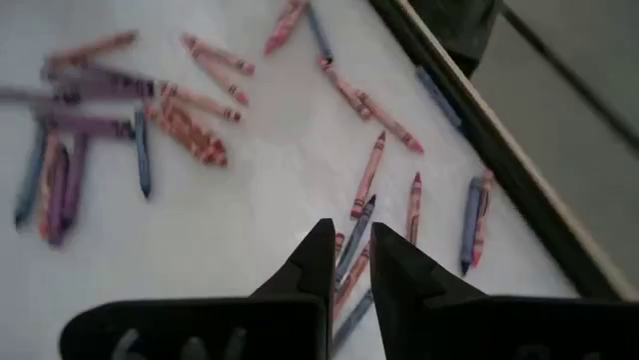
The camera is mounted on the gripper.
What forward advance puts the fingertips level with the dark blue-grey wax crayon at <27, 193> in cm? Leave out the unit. 15.2
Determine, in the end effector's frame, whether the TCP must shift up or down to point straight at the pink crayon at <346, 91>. up
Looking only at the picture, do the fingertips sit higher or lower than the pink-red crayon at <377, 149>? lower
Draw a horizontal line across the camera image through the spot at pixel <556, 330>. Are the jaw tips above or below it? above
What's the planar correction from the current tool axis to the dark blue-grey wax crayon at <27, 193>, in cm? left by 25.9 / down by 4.9
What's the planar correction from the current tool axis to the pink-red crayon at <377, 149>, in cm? right by 4.1 / down by 2.3
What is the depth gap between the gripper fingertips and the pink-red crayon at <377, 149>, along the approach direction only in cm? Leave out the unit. 19.8
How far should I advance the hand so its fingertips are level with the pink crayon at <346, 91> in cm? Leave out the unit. 24.2
